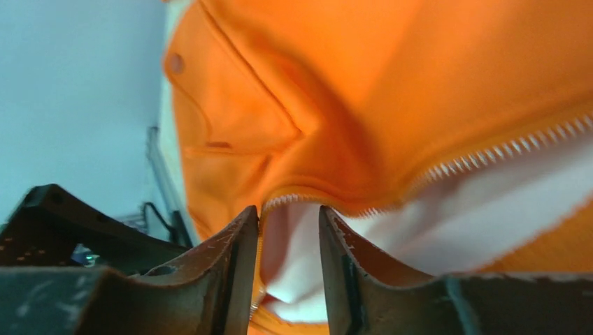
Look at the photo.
For this photo, is point <52, 314> or point <384, 65> closer to the camera?
Point <52, 314>

Distance of point <423, 112> relative to point <104, 41>, in millimeters?
Around 524 mm

how much farther is point <176, 199> compared to point <448, 106>
Answer in millimeters.
Around 395 mm

Out of point <104, 151> and point <104, 41>, which is closer in?
Point <104, 41>

Not the pixel distance, the real one: how far is point <384, 65> from point <104, 151>, in millimeters?
Around 630 mm

What's the spatial distance between point <448, 106> and point <176, 199>, in millimeters?
Around 480 mm

Depth reading at point <423, 112>, in millimeters?
Around 126 mm

